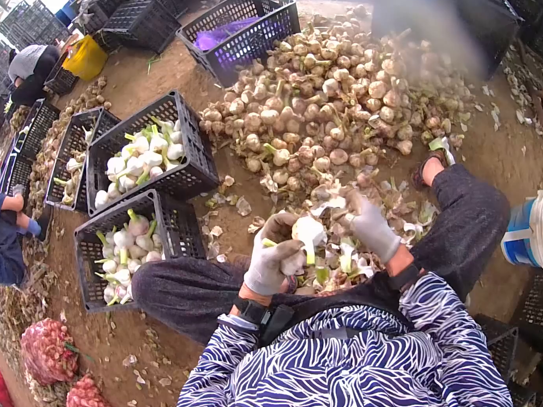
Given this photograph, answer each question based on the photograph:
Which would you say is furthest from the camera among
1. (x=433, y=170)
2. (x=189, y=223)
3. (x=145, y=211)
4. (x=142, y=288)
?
(x=189, y=223)

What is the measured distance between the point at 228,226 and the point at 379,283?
1.741 feet

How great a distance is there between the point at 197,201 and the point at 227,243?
181 mm

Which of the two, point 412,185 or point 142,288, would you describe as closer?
point 142,288

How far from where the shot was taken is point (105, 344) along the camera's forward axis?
0.734 m

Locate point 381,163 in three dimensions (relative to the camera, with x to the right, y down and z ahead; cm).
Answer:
(36.9, -13.6, 74.5)

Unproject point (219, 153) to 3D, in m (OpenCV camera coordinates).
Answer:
(-0.186, -0.179, 0.846)

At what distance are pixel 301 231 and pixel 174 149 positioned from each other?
1.713ft

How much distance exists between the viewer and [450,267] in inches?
12.92

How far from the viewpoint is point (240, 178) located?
0.810m

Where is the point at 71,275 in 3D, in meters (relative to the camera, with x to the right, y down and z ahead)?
(-0.996, 0.356, 0.846)

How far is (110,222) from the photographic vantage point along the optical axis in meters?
0.653

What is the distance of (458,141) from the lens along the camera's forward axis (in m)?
0.668

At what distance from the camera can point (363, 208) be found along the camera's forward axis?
39.1 centimetres

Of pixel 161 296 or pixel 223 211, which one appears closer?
pixel 161 296

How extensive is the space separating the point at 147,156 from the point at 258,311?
0.567 meters

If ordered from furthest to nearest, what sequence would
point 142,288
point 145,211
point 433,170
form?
point 145,211 > point 433,170 > point 142,288

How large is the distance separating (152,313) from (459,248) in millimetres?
561

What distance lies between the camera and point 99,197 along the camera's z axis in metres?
0.651

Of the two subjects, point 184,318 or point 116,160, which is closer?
point 184,318

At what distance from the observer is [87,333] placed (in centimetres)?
75.6

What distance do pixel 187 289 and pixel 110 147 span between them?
27.71 inches

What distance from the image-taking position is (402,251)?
34.4 centimetres
